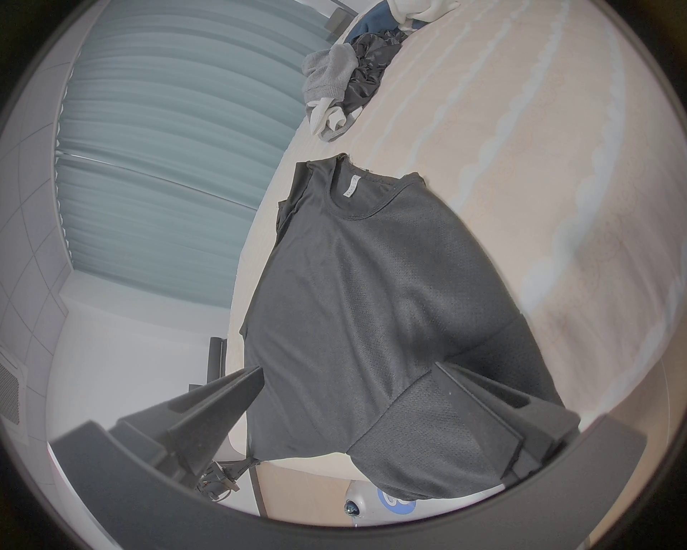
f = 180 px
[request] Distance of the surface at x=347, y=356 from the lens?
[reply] 16.4 centimetres
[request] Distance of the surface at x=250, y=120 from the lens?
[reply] 104.5 centimetres
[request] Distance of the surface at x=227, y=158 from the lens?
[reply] 118.9 centimetres
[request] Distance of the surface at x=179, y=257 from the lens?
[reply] 163.6 centimetres
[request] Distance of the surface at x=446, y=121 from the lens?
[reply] 13.1 centimetres
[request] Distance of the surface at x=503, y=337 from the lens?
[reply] 7.3 centimetres
